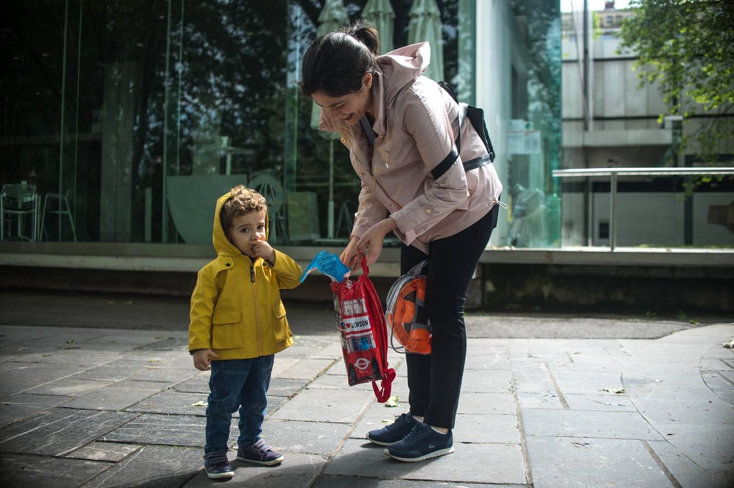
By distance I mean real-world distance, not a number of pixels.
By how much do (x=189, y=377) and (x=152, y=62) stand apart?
678cm

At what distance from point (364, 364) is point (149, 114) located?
7976 millimetres

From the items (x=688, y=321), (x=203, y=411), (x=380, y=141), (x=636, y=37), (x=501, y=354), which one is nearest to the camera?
(x=380, y=141)

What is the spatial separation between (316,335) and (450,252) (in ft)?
11.7

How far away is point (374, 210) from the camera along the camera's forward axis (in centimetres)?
292

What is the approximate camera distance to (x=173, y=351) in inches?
202

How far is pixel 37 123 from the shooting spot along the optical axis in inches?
404

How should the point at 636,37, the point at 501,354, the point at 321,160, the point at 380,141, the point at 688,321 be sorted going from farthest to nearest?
the point at 636,37, the point at 321,160, the point at 688,321, the point at 501,354, the point at 380,141

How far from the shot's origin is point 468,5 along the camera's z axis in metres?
8.57

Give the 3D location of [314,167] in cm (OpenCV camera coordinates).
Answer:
(-70, -101, 898)

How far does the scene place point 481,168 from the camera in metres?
2.79

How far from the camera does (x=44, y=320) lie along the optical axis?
6.75m

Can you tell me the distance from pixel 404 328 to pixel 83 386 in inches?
83.8

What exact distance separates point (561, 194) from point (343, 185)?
2.86 m

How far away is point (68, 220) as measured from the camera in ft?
32.4

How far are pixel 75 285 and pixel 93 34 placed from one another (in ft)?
12.1

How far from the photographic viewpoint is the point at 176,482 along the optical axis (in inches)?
96.0

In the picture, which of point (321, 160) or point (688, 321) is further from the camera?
point (321, 160)

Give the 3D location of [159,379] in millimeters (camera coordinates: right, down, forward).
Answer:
(-1266, 829, 4113)

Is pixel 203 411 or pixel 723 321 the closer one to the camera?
pixel 203 411

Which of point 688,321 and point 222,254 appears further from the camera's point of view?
point 688,321

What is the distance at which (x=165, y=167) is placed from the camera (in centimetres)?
956

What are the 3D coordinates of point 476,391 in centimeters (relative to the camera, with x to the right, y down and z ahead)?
(64, 86, 392)
